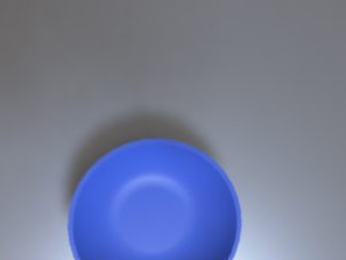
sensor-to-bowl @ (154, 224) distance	10 inches
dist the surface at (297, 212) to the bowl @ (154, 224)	4 inches
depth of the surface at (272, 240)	10 inches
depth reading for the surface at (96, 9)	10 inches
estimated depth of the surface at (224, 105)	10 inches
